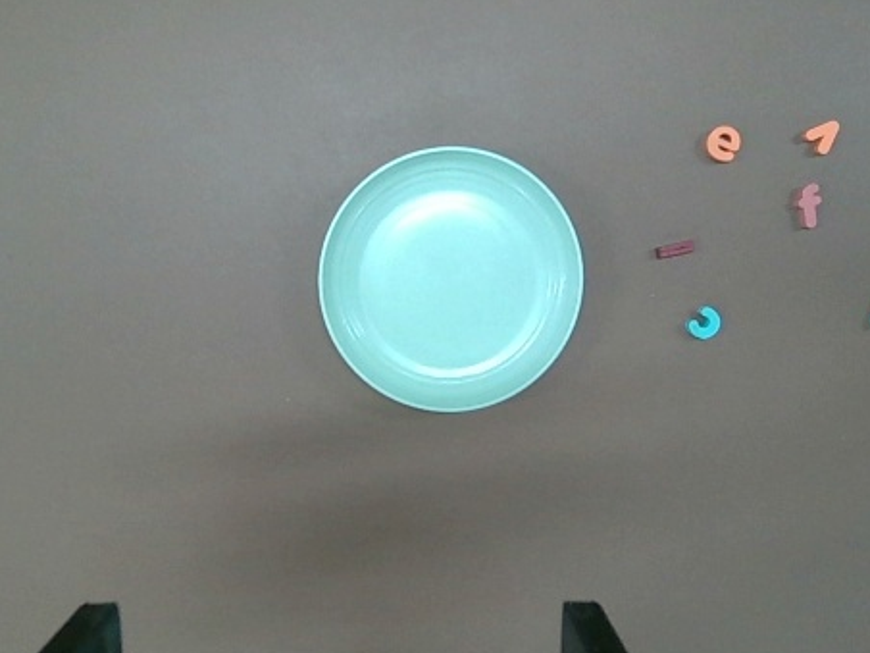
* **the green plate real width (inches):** 7.8
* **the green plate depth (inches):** 22.7
